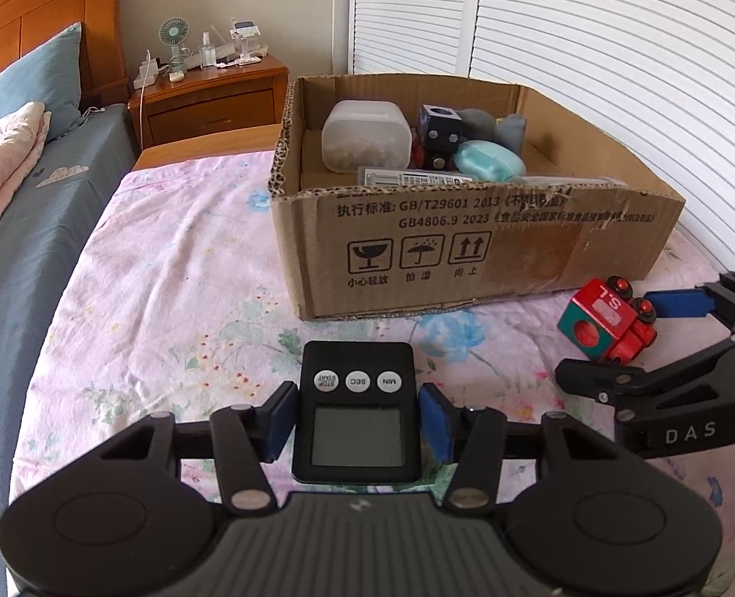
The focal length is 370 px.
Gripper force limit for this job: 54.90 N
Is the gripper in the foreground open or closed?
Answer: Open, around a black device
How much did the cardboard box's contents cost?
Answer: I can't tell the cost of the contents from a photo.
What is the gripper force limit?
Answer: The gripper force limit is 54.90 N.
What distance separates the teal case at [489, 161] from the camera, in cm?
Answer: 24.9
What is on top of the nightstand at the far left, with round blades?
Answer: A small green fan
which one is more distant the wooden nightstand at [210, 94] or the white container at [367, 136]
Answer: wooden nightstand
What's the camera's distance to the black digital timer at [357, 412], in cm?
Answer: 14.0
